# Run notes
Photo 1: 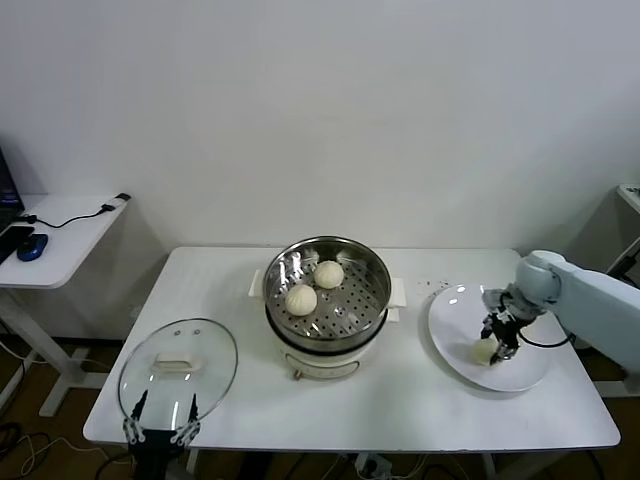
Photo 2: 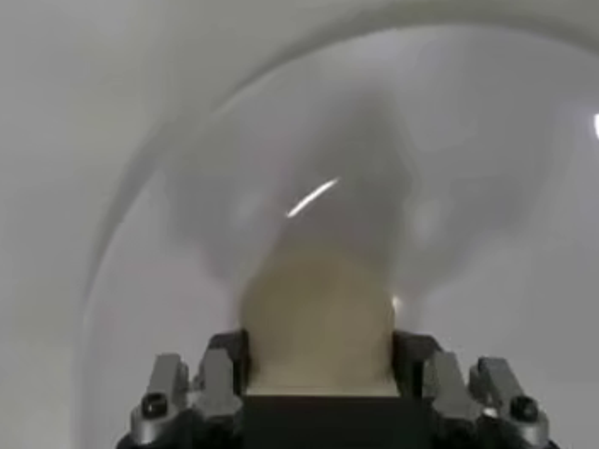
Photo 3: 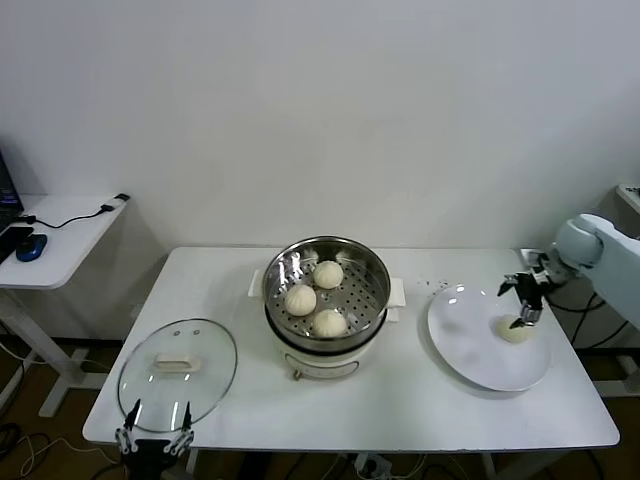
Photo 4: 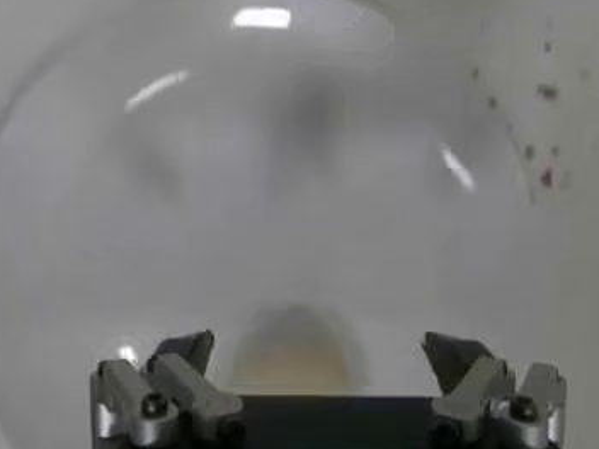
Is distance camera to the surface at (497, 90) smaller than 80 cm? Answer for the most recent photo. Yes.
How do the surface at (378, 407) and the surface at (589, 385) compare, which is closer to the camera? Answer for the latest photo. The surface at (378, 407), it seems.
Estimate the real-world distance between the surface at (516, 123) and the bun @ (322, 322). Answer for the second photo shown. My estimate is 12.1 cm.
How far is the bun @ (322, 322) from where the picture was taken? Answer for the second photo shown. 22.7 cm from the camera.
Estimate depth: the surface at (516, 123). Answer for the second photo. Maybe 24.4 cm.
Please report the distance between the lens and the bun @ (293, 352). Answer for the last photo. That's 33.0 cm.
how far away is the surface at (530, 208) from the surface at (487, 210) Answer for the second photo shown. approx 1.9 cm
